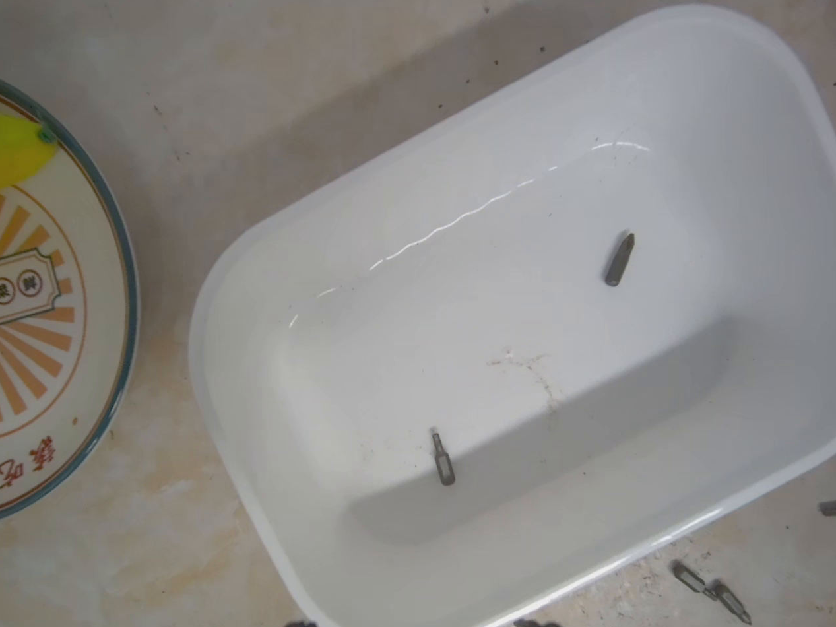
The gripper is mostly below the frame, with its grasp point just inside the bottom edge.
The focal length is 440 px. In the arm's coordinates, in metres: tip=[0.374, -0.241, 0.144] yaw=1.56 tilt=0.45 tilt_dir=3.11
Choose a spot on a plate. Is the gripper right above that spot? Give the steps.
Plate: at (0, 377)
Going straight down, the gripper lands at: (400, 476)
Error right in the picture: about -0.198 m
Error up in the picture: about 0.047 m
Picture right, in the arm's axes = (cos(yaw), sin(yaw)) = (cos(1.56), sin(1.56)) = (0.011, 1.000)
Picture up, in the arm's axes = (-sin(yaw), cos(yaw)) = (-1.000, 0.011)
Move = error right * picture right + error up * picture up = -0.198 * (0.011, 1.000) + 0.047 * (-1.000, 0.011) = (-0.049, -0.197) m
Target = tip + move = (0.374, -0.241) + (-0.049, -0.197) = (0.325, -0.438) m
Length of the move = sqrt((-0.049)^2 + (-0.197)^2) = 0.203 m
Lined up (within 0.02 m)? 0.203 >= 0.02, so no
